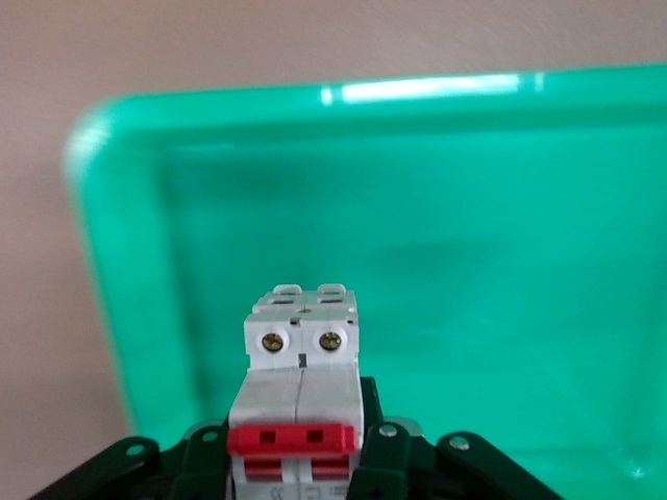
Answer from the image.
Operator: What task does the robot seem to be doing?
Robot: It seems to be moving a circuit breaker into or out of a green bin.
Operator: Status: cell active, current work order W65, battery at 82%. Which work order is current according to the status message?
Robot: The current work order is W65.
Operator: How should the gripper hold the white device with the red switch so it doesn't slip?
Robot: Firmly, by its sides.
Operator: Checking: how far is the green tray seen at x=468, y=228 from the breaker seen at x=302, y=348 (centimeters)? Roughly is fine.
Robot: 12 cm.
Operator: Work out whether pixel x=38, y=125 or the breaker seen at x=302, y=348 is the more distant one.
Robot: Pixel x=38, y=125.
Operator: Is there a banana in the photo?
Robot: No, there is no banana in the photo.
